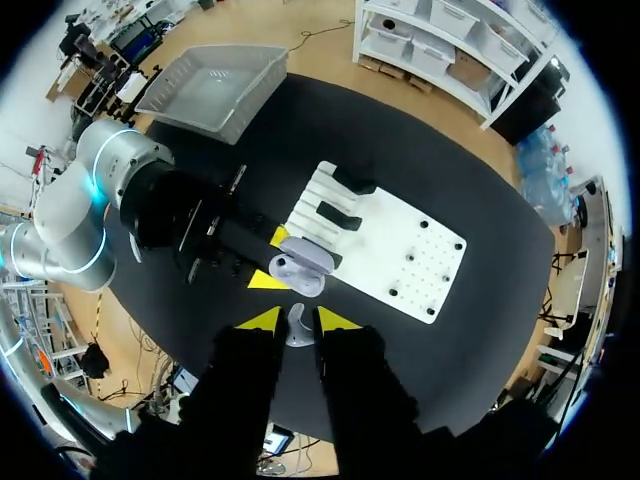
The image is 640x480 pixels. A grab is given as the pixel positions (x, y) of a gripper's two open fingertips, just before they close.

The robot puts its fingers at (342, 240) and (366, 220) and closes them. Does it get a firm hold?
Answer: Yes

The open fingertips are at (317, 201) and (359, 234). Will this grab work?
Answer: Yes

